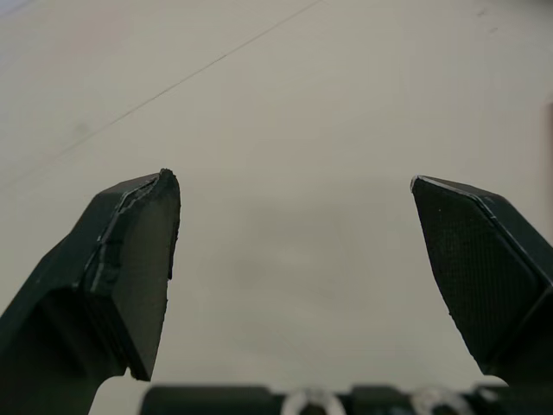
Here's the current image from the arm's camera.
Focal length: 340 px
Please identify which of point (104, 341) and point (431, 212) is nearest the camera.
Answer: point (104, 341)
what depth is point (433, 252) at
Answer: 8.8 centimetres
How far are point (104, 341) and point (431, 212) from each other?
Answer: 8.1 centimetres
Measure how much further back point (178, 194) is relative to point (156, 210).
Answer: 2.2 centimetres
